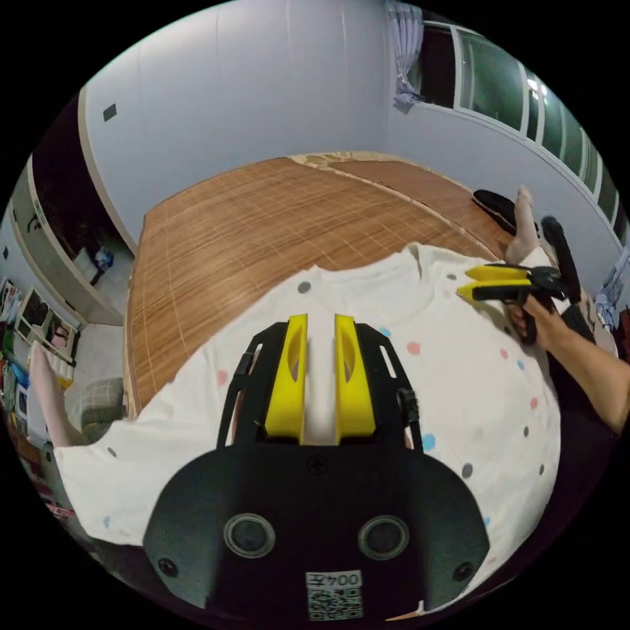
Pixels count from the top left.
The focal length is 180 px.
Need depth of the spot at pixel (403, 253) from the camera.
Somewhere near 34.6 centimeters.

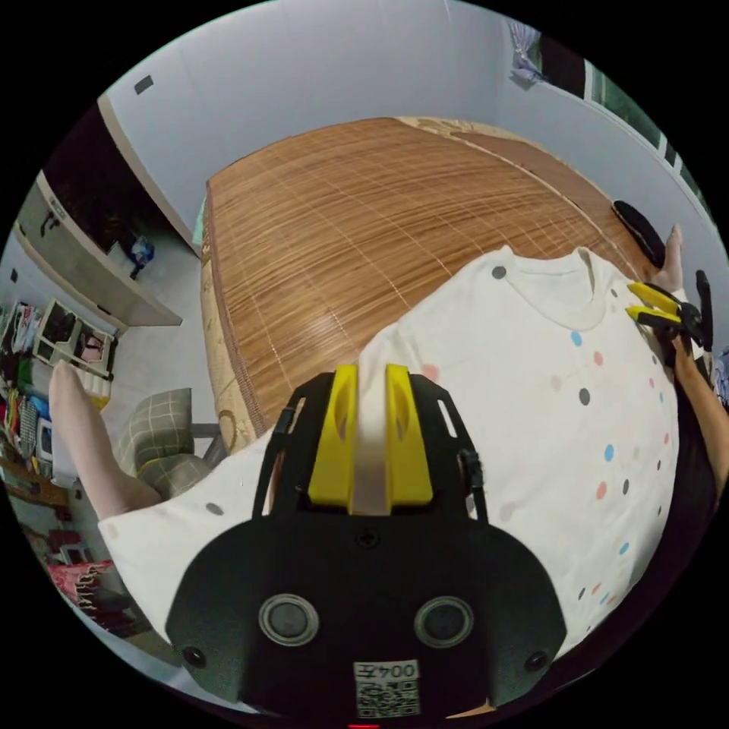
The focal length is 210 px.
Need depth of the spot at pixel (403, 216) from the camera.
Somewhere near 29.0 centimeters.

